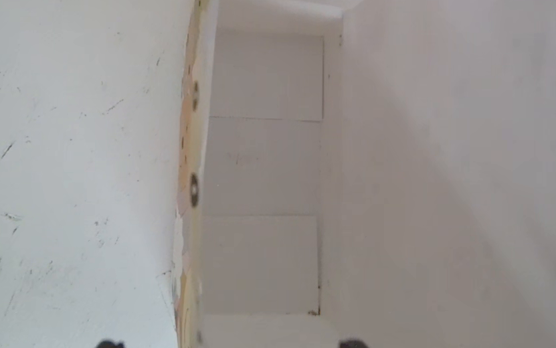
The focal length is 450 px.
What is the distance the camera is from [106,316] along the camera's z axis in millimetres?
329

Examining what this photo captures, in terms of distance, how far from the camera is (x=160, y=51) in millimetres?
338

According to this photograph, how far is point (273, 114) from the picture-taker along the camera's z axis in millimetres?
359

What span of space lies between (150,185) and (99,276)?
0.233 feet

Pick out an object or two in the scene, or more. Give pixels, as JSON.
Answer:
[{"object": "paper bag", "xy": [460, 128]}]

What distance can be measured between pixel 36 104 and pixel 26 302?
0.134 meters

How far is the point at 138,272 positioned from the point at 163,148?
8.7cm

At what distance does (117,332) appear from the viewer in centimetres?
33.1

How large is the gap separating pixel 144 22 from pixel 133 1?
1.8 centimetres

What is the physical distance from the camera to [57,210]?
320 millimetres

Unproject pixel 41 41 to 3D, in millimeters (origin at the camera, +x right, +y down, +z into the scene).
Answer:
(-181, -95, 317)

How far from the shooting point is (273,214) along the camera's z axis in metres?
0.359

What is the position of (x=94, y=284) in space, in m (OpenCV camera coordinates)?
(-0.135, 0.074, 0.327)

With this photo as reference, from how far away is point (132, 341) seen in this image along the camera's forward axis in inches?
13.13

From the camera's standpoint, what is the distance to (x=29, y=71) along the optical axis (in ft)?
1.032
